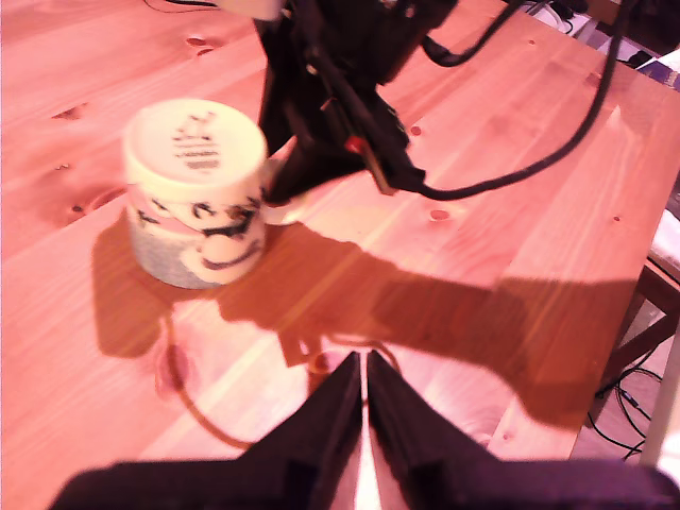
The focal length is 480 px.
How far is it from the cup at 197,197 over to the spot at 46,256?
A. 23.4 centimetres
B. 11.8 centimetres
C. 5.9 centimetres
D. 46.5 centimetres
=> B
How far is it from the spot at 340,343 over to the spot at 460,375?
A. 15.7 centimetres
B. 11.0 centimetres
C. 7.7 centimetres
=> C
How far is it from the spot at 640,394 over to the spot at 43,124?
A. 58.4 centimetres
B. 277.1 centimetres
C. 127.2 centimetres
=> C
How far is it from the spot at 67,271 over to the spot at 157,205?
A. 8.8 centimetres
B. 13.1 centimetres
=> A
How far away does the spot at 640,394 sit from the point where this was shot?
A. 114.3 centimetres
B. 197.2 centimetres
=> A
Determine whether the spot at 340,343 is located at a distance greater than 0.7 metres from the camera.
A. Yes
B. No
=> B
